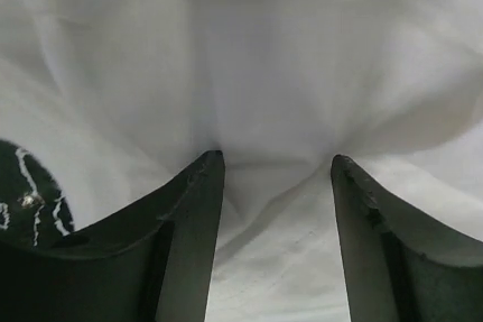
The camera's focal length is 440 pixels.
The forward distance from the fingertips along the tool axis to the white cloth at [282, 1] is 23 millimetres.
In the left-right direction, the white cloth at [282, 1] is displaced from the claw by 2 millimetres to the right.
